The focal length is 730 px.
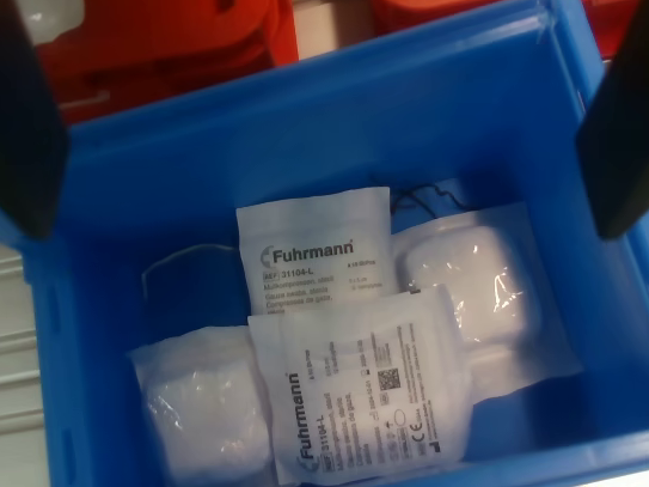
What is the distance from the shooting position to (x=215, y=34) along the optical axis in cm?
31.0

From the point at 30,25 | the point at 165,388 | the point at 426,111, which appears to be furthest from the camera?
the point at 30,25

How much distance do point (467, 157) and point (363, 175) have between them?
0.160 feet

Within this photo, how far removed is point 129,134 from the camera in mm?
258

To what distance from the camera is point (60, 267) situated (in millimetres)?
306

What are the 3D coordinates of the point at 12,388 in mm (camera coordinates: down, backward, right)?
(73, -364, -157)

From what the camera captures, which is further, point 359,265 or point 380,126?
point 359,265

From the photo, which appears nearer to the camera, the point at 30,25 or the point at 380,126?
the point at 380,126

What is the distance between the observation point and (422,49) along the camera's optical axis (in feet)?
0.811

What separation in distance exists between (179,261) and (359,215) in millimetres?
99

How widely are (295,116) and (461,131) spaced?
0.081m

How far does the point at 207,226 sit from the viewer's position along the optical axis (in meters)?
0.348

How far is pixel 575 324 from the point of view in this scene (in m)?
0.303

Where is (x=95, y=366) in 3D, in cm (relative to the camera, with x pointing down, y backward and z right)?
(5.2, -30.5, -9.6)

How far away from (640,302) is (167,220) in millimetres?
198

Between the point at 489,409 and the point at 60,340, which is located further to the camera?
the point at 489,409

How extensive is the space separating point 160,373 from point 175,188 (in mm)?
81

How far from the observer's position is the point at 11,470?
1.155 ft

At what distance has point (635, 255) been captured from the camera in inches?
8.94

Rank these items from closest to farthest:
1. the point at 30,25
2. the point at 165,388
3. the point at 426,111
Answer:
the point at 426,111, the point at 165,388, the point at 30,25

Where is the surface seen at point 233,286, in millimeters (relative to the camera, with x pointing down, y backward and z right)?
(21, -358, -45)

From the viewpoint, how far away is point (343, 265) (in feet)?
1.063

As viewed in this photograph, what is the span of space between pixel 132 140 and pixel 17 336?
0.166 meters
